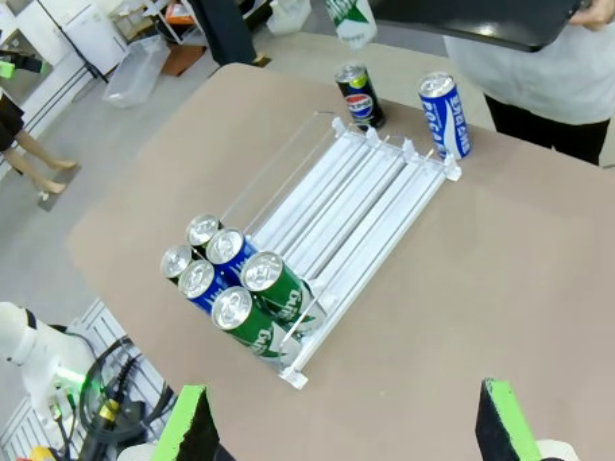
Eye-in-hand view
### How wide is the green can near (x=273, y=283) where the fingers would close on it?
5.1cm

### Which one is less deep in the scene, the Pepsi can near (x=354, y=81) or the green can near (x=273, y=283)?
the green can

